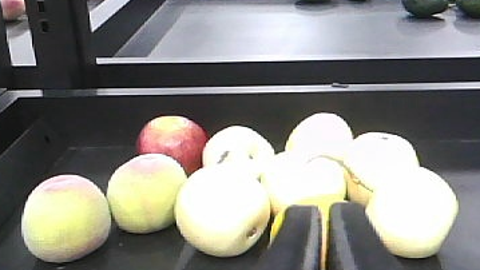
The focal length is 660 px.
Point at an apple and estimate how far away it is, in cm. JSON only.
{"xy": [222, 209], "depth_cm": 58.1}
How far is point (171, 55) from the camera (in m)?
1.158
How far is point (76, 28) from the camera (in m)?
0.856
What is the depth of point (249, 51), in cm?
116.5
